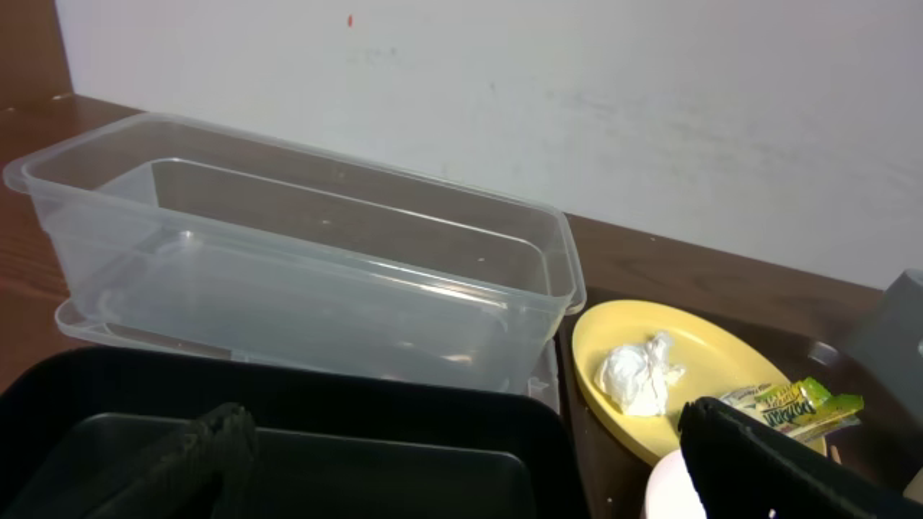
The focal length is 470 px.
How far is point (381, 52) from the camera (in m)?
0.531
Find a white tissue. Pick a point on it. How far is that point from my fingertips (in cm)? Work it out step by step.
Where the fingertips would meet: at (461, 426), depth ≈ 9.5 cm
White tissue: at (636, 374), depth ≈ 32.5 cm
Forward = object depth - fingertip depth = 32.5 - 9.5 = 23.0 cm
Right of the fingertips ≈ 12.0 cm
Down from the fingertips ≈ 4.5 cm
Straight-line distance = √(forward² + right² + down²) = √(23.0² + 12.0² + 4.5²) = 26.3 cm
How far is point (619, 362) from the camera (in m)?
0.327
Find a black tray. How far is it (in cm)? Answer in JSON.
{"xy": [382, 449], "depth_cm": 26.4}
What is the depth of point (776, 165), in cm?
55.2
